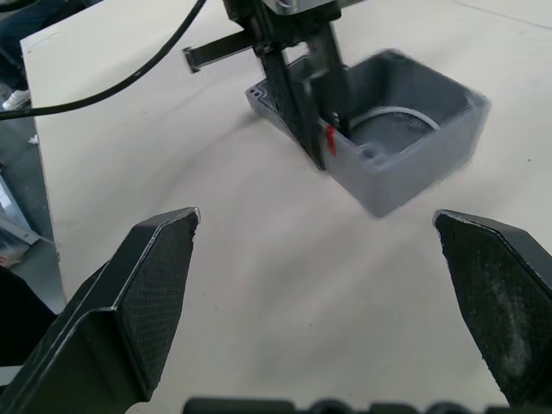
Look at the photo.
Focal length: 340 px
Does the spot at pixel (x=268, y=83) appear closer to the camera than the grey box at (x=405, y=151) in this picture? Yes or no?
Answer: No
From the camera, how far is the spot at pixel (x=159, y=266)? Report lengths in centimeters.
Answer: Approx. 7.4 centimeters
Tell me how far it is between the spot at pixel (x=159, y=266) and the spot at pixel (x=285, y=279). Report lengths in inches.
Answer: Approx. 4.3 inches
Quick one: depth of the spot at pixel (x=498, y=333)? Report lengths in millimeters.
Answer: Approx. 72 millimeters
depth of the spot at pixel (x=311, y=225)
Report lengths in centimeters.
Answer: Approx. 19.4 centimeters
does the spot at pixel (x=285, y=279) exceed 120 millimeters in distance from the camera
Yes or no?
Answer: Yes
